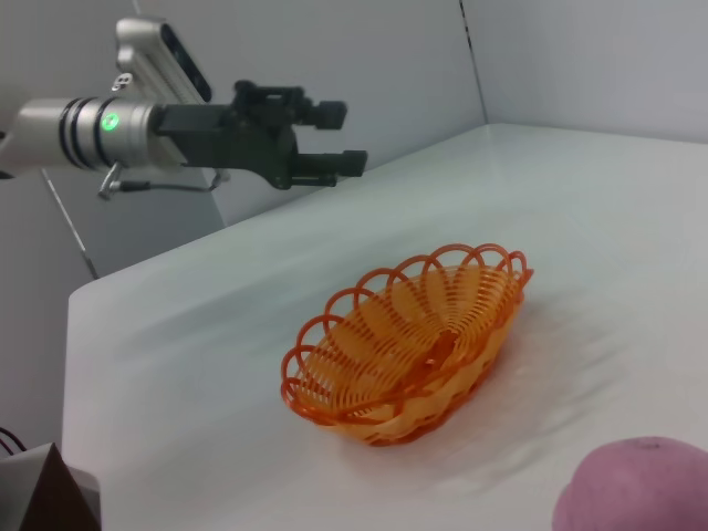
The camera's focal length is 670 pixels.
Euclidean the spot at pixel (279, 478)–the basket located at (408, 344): 4.6 inches.
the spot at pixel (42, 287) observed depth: 45.2 inches.
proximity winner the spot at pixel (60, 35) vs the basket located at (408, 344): The basket located at (408, 344).
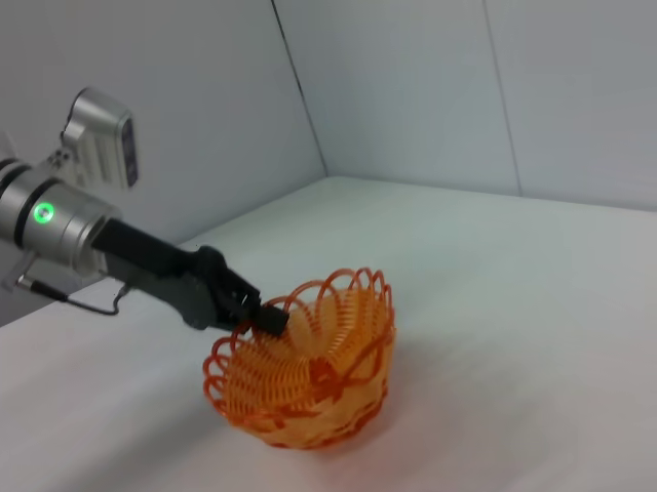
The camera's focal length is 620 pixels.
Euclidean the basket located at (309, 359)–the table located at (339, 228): 12.0 inches.
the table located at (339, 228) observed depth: 28.9 inches.
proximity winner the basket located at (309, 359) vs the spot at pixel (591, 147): The basket located at (309, 359).
